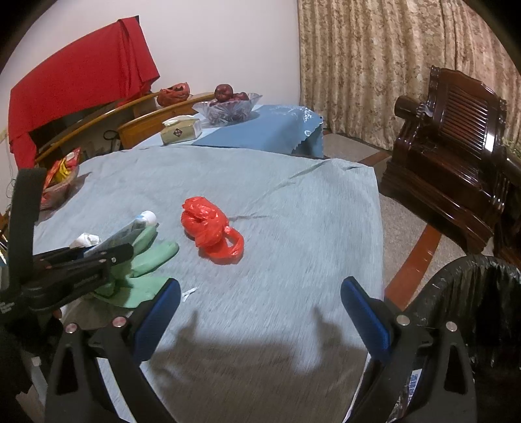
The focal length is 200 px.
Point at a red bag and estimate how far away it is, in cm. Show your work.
Location: (203, 221)
Endpoints: (195, 243), (227, 218)
Size in pixels = √((227 − 195)² + (243 − 218)²) = 41 px
True size ≈ 4.5 cm
Distance from the camera = focal length × true size ÷ size in pixels = 200 × 4.5 ÷ 41 = 22.0 cm
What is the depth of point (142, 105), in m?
1.045
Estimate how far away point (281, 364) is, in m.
0.124
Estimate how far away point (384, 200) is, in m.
1.044
